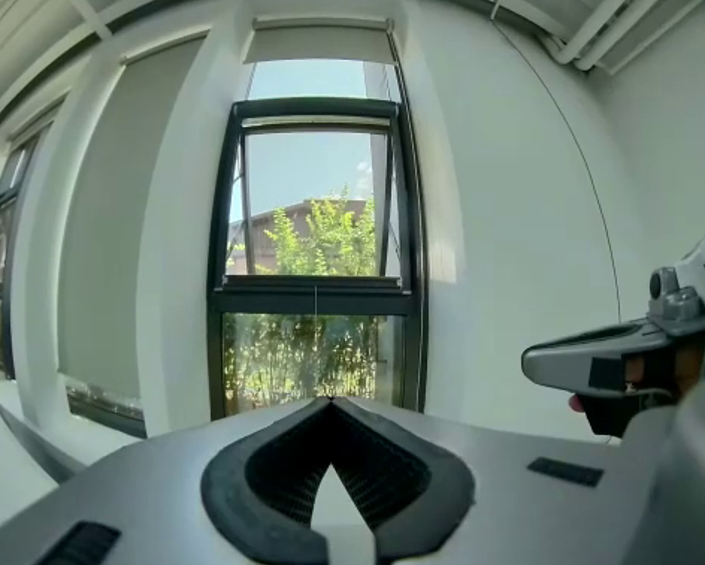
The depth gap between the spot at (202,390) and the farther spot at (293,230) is 296 millimeters.
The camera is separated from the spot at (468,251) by 559 millimeters.
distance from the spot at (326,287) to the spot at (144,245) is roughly 572 millimeters
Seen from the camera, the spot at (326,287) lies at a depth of 782 millimeters.
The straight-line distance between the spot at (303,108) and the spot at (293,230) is 532 millimeters.
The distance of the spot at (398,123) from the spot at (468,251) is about 684 millimeters.
